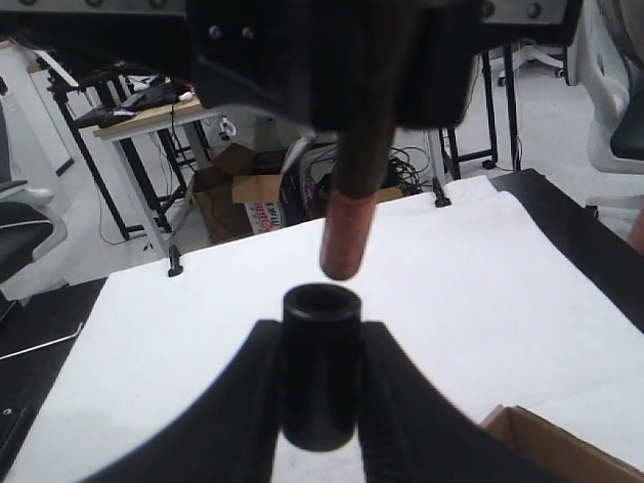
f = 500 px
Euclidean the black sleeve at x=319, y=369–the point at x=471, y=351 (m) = 0.41
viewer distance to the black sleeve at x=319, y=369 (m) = 0.11
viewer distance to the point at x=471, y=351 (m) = 0.48
